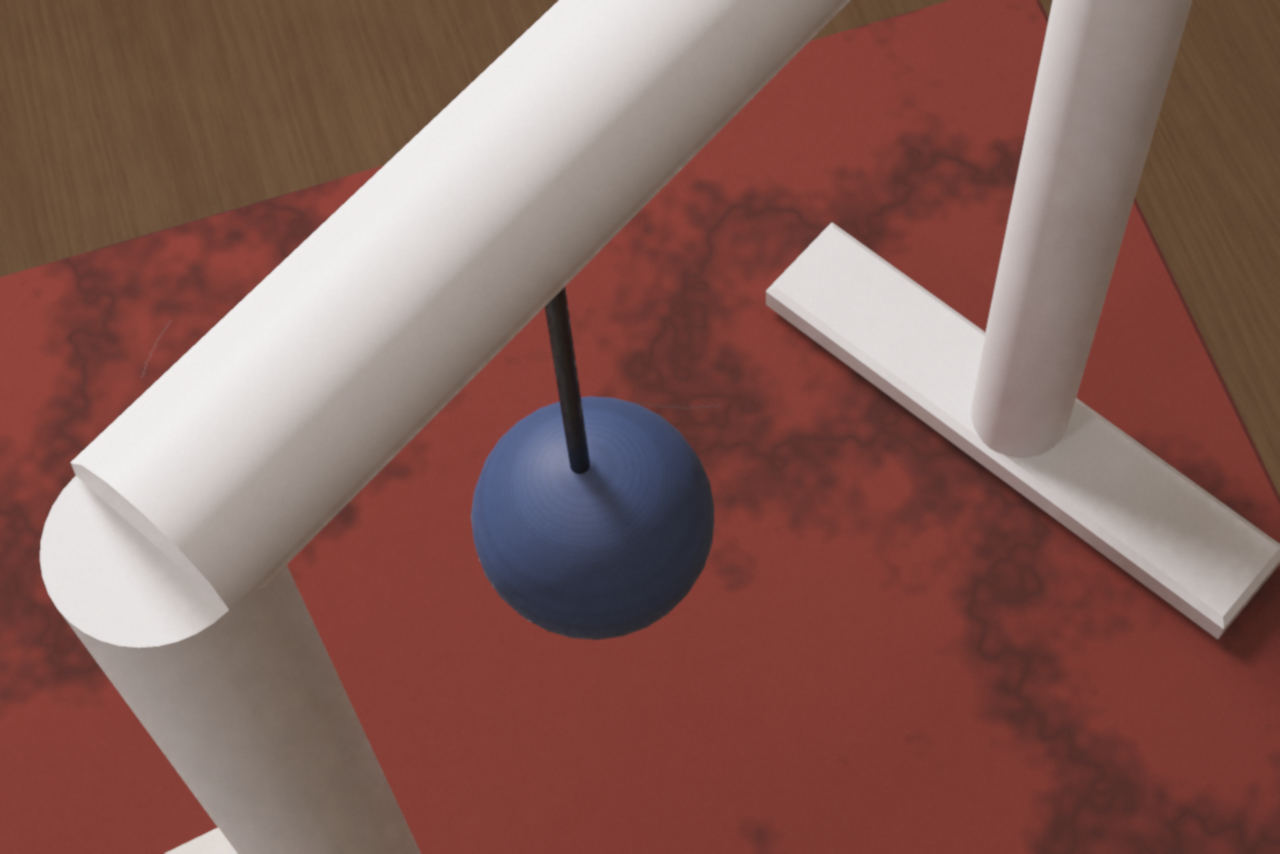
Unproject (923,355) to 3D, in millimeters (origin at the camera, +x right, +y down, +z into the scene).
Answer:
(80, -20, 665)

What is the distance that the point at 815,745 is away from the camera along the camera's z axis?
632mm

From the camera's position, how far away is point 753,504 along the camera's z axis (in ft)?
2.176

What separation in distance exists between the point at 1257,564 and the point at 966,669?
0.083 meters

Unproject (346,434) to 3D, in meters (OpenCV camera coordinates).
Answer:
(-0.036, 0.001, 0.285)

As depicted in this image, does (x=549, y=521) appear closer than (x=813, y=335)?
Yes

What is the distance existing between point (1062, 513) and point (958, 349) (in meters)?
0.056

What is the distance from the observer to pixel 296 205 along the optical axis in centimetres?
71.2

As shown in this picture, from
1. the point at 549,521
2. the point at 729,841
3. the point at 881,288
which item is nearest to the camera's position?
the point at 549,521

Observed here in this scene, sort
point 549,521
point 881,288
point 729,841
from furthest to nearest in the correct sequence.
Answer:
point 881,288 → point 729,841 → point 549,521

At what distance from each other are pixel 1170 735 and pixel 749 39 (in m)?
0.371

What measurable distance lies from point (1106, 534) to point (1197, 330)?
80 millimetres

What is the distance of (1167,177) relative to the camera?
1.679 metres

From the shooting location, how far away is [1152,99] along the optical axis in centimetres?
49.4

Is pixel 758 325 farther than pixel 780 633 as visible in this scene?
Yes

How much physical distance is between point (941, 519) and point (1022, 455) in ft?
0.098

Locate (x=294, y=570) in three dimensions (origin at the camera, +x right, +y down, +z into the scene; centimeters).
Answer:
(-9.7, 4.0, 66.0)

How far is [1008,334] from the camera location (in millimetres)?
594

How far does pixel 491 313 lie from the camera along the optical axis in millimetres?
294

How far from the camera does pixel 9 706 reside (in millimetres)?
646

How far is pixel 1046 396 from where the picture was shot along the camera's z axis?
2.019 ft

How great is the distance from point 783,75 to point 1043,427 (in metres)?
0.156
